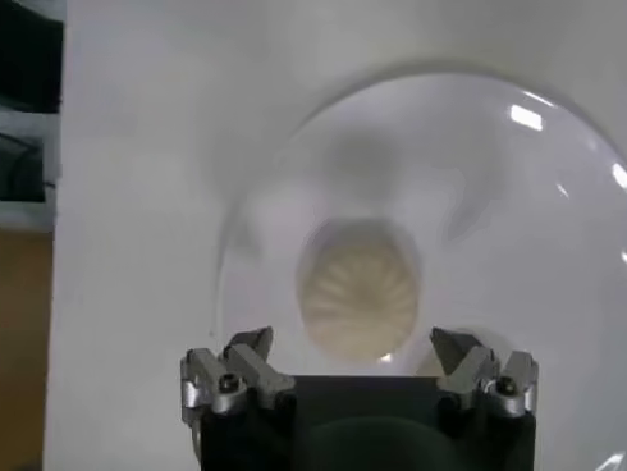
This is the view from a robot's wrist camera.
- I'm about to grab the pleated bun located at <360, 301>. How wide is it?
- Approximately 3.3 in.
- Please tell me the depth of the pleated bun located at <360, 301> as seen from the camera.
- Maybe 11.4 in.
